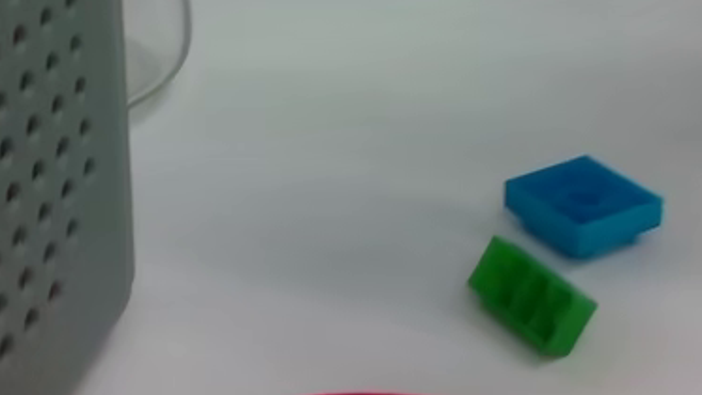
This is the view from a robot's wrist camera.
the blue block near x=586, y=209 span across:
35 mm
